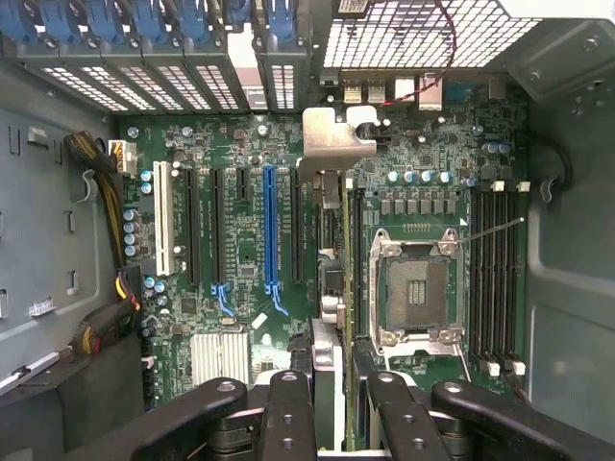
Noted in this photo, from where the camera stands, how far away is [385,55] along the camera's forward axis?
0.786 ft

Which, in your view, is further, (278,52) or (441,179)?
(441,179)

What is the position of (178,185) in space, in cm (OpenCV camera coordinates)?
(-9.9, -3.8, 29.3)

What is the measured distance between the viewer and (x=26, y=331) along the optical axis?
0.198 metres

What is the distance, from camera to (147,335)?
0.289 m

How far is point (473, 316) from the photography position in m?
0.305

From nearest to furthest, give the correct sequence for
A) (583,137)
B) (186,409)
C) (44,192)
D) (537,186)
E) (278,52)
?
1. (186,409)
2. (278,52)
3. (44,192)
4. (583,137)
5. (537,186)

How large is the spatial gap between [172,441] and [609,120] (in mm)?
283

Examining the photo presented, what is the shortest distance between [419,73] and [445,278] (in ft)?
0.514

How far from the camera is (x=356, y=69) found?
260 mm

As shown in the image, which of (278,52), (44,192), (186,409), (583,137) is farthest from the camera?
(583,137)

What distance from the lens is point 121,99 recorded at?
0.824 feet

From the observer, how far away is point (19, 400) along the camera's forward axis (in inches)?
6.82

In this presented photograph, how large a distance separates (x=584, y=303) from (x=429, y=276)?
103mm

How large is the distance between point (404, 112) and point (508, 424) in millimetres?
253

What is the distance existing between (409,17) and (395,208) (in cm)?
14.0

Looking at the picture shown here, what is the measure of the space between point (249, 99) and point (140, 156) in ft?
0.329

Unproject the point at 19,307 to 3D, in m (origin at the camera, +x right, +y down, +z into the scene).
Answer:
(-0.149, 0.038, 0.194)

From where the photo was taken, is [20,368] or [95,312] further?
[95,312]

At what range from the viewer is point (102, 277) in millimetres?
274

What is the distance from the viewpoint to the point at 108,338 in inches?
10.14

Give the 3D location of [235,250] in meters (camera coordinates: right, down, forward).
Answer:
(-0.056, 0.012, 0.298)
